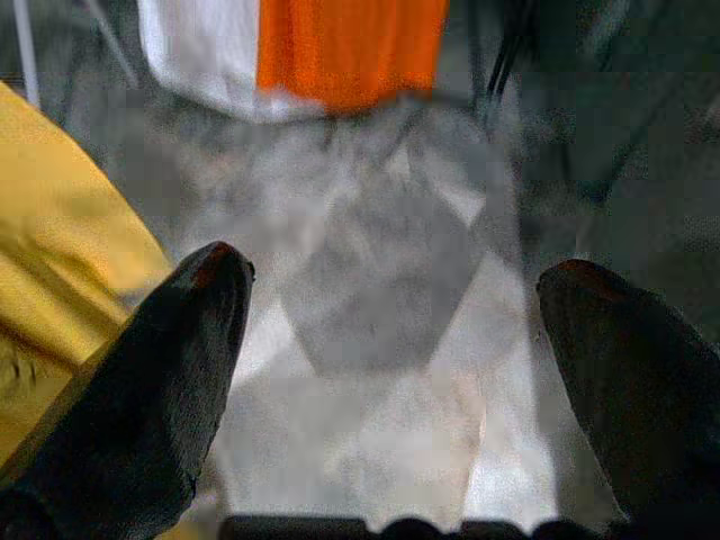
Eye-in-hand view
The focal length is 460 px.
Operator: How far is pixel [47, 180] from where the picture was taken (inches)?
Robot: approx. 10.0 in
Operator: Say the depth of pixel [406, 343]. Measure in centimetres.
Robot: approx. 80.7 cm
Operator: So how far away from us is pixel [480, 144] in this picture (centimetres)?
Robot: approx. 112.0 cm
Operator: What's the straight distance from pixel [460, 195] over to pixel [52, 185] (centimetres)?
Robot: approx. 86.5 cm
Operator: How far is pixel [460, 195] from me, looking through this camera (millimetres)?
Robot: approx. 1014 mm
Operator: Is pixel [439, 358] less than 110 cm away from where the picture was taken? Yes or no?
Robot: yes
